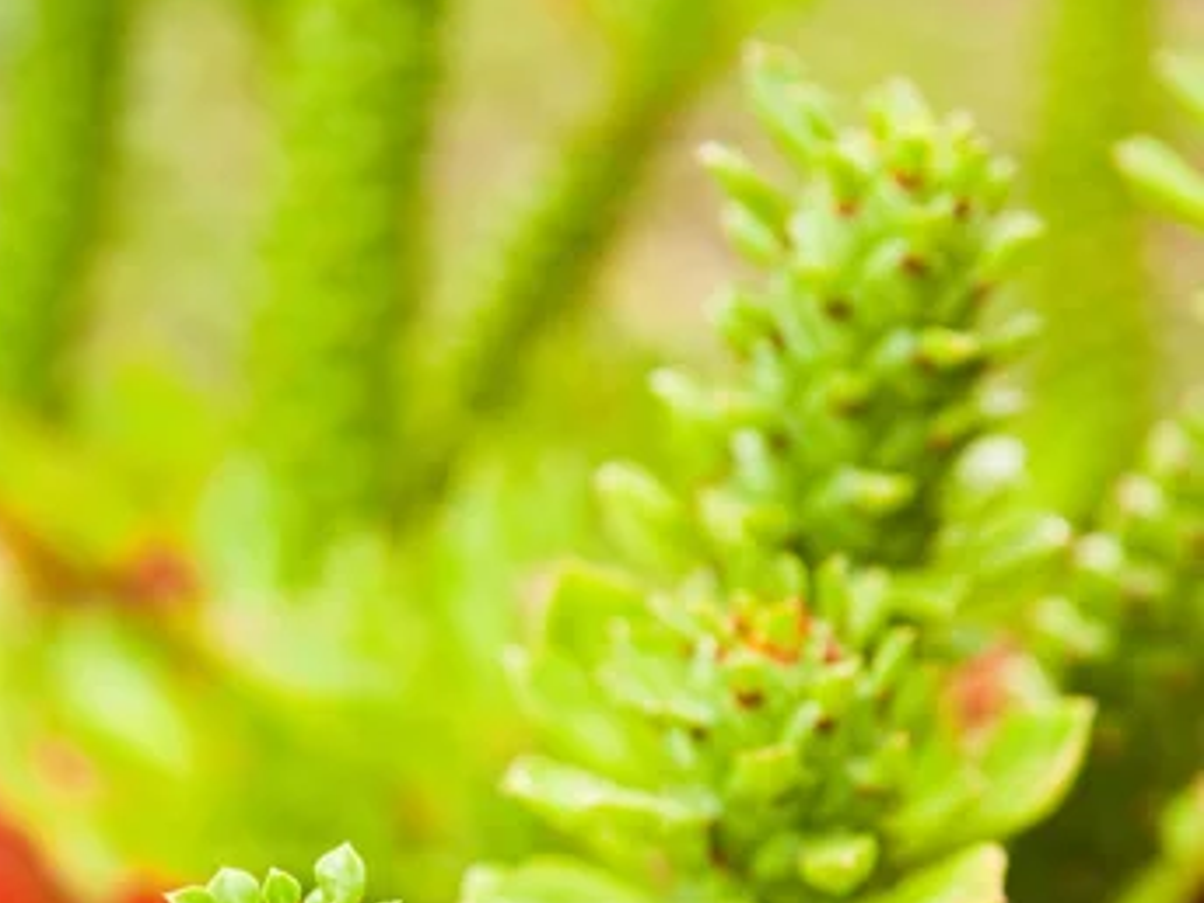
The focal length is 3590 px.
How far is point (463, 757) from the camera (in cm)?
49.2
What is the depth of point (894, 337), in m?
0.34
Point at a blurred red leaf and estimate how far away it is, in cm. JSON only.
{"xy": [8, 887], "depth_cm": 49.7}
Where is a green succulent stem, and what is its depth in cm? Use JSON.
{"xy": [817, 841], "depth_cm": 32.8}
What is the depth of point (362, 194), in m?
0.53
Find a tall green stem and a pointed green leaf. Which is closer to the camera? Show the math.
Tall green stem: pixel (575, 201), depth ≈ 58.8 cm
Pointed green leaf: pixel (603, 799), depth ≈ 32.5 cm
Compare the depths: 32.5 < 58.8
Answer: pointed green leaf
